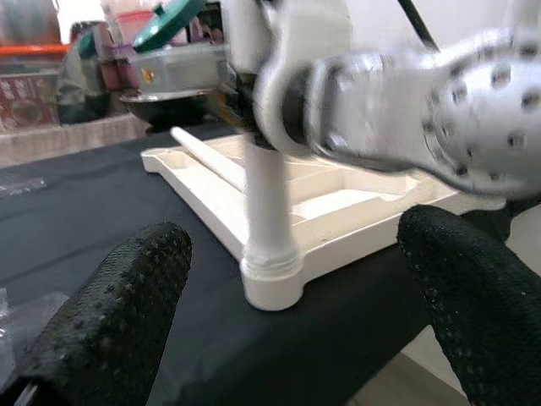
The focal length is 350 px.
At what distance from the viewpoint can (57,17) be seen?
1.213 meters

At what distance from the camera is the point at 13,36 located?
1.127 metres

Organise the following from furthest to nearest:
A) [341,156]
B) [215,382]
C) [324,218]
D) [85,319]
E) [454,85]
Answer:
[324,218] > [215,382] > [341,156] > [454,85] > [85,319]

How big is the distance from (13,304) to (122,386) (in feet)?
1.164

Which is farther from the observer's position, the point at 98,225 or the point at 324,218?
the point at 98,225

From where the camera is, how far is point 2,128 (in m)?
1.154

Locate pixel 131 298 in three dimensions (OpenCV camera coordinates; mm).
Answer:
(-27, 19, 65)

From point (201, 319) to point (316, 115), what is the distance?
0.687 ft

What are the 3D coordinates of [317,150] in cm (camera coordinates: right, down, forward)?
(2.4, -2.7, 18.2)

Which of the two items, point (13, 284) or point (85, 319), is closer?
point (85, 319)

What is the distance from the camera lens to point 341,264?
0.333 m

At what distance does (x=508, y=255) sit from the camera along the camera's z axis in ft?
0.228

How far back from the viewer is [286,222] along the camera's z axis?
0.276 m

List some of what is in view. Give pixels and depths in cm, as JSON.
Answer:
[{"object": "socket", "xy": [271, 283], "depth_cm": 28.3}]

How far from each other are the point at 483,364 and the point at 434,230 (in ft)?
0.101

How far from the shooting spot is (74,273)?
37.3 centimetres

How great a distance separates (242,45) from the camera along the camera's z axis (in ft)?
0.687

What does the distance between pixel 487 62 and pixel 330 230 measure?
24.5 cm
